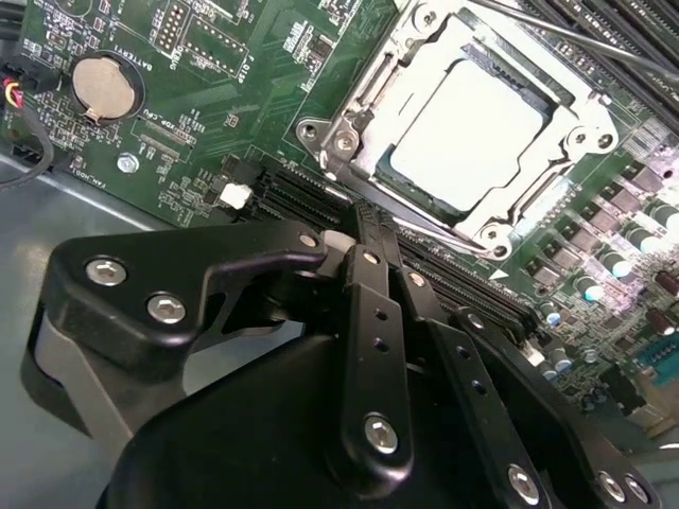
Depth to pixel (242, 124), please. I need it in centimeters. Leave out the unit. 15.1
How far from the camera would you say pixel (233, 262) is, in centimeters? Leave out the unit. 8.9
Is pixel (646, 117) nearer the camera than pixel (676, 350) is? yes
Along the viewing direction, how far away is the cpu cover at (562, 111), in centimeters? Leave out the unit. 14.2
